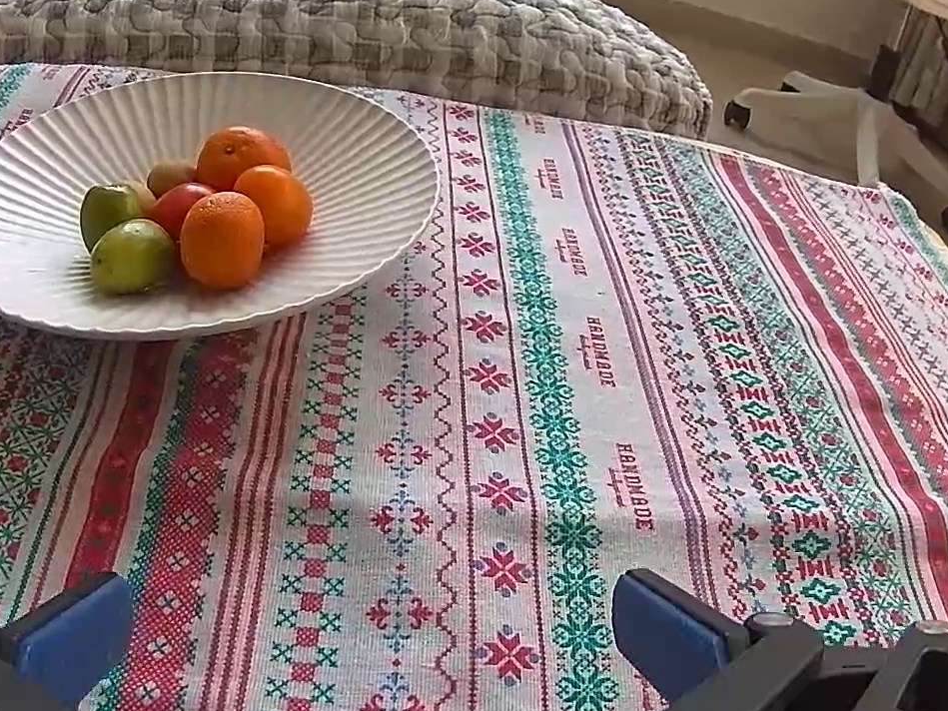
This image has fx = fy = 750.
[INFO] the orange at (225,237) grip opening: 3.2cm
